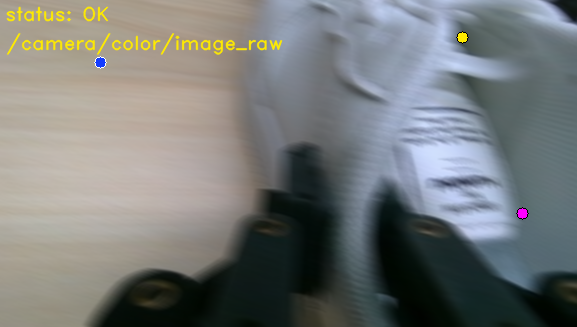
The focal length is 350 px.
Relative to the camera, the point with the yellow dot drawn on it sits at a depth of 12.8 centimetres.
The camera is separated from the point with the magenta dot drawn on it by 10.5 centimetres.
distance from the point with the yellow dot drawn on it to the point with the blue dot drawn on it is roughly 17.4 centimetres
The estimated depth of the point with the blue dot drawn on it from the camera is 18.2 centimetres.
